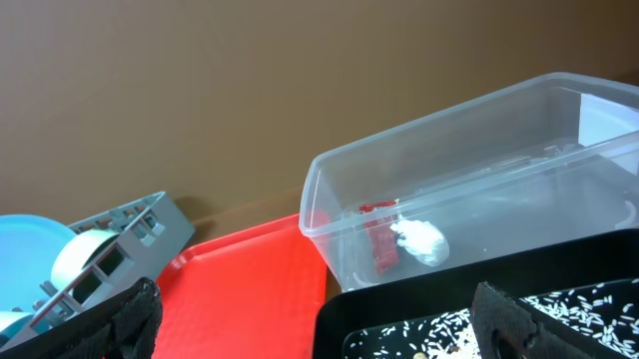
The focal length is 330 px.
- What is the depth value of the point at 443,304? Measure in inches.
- 11.0 in
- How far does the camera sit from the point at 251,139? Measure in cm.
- 62.0 cm
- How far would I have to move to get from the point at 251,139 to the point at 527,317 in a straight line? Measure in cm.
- 58.5 cm
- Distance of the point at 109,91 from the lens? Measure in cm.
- 60.1 cm
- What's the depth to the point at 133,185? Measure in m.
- 0.690 m
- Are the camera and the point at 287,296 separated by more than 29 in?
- no
